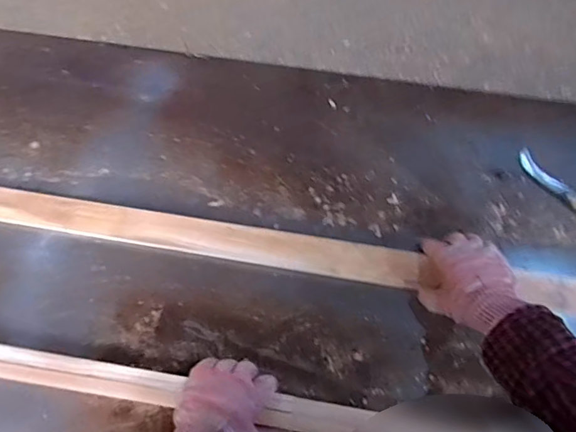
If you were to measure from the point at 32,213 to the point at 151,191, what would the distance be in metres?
0.166

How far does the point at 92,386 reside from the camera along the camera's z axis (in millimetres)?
592

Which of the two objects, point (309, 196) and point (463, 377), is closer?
point (463, 377)

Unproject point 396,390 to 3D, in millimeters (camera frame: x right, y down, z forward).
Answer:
(137, 221, 626)

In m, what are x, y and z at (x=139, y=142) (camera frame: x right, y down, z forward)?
(-0.224, -0.111, 0.751)

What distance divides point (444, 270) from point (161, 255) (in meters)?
0.376

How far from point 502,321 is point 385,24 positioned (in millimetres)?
1172

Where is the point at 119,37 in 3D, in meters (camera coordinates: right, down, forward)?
(-0.564, -0.597, 1.661)

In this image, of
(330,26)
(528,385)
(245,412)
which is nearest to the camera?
(528,385)

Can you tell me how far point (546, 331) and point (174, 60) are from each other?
64.9 centimetres

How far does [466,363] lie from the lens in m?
0.630

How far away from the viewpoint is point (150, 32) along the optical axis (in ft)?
5.439

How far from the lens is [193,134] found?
0.754 m

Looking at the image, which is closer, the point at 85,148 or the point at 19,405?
the point at 19,405

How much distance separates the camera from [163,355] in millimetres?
651

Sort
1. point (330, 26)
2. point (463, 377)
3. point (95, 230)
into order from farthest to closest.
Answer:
point (330, 26) > point (95, 230) > point (463, 377)

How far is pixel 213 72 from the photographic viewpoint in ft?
2.587

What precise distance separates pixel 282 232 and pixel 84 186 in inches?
11.95

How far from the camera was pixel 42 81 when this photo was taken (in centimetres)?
79.6

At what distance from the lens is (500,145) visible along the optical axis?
722 millimetres

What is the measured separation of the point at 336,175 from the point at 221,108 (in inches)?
8.21

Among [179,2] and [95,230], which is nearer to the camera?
[95,230]

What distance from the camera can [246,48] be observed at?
5.312ft
